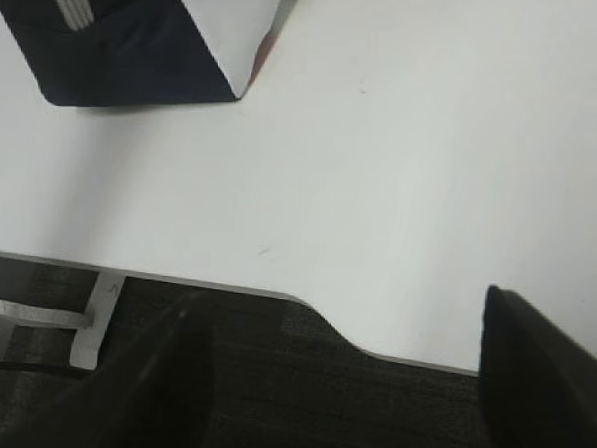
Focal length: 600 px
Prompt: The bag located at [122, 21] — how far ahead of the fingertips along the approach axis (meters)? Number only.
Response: 0.276

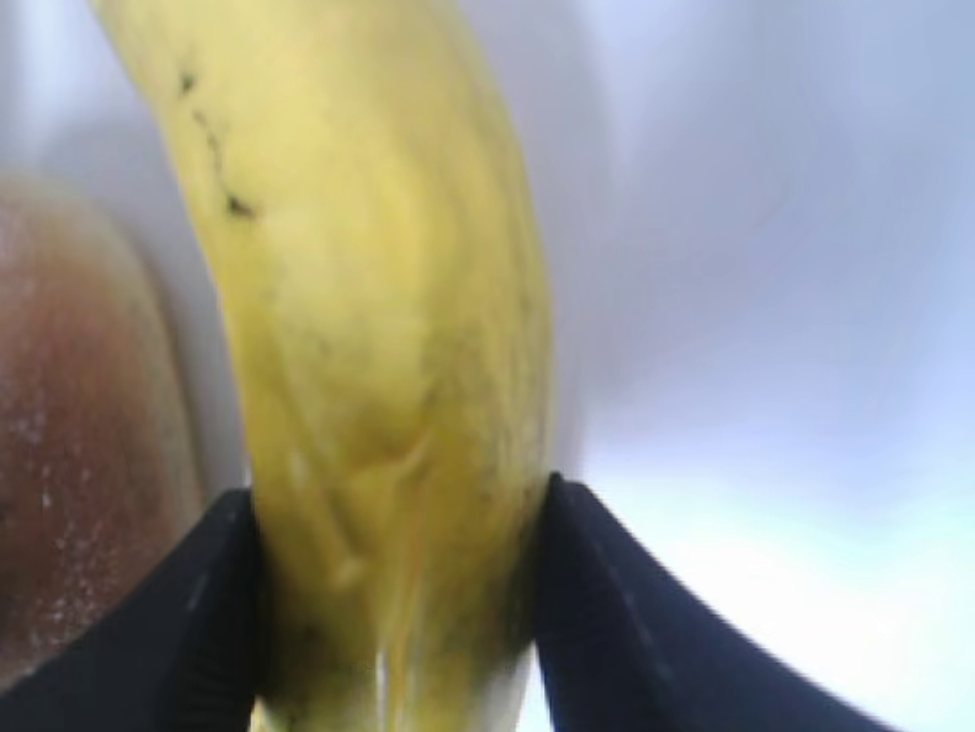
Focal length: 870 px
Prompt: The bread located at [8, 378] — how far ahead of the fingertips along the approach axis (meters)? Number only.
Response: 0.017

